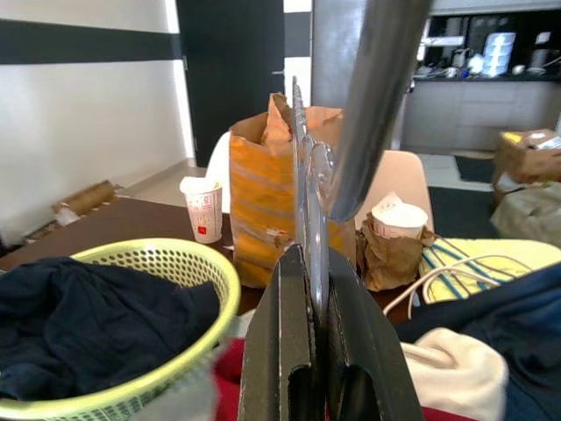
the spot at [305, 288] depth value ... 7.9 centimetres
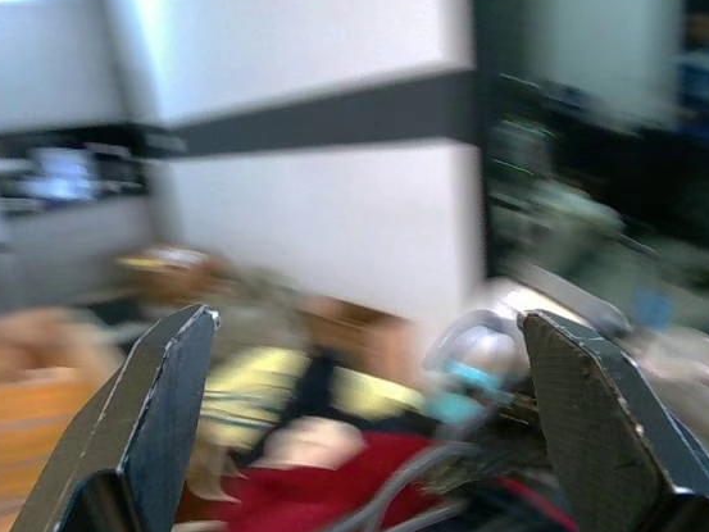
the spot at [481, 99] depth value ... 85.7 centimetres
